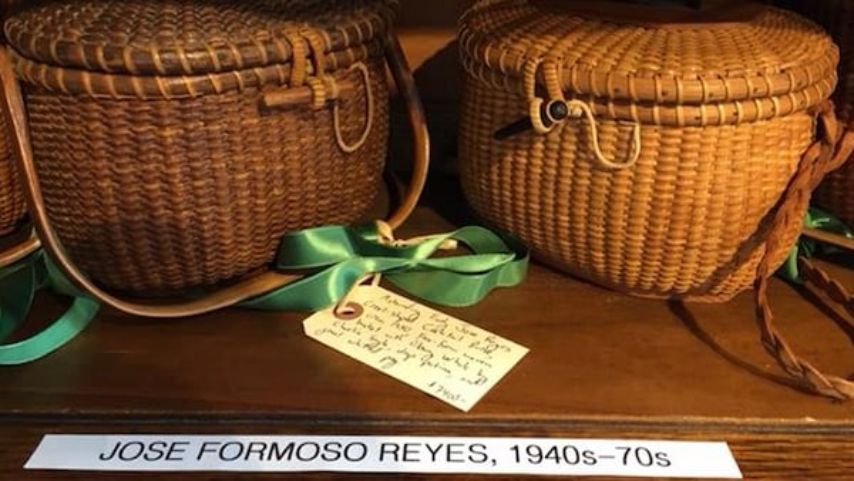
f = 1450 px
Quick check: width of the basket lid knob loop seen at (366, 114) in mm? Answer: 22
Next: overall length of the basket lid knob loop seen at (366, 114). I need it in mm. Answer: 47
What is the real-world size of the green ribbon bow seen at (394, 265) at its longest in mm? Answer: 152
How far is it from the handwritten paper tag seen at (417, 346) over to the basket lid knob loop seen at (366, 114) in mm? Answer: 132
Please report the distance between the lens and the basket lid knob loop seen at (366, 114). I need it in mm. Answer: 770
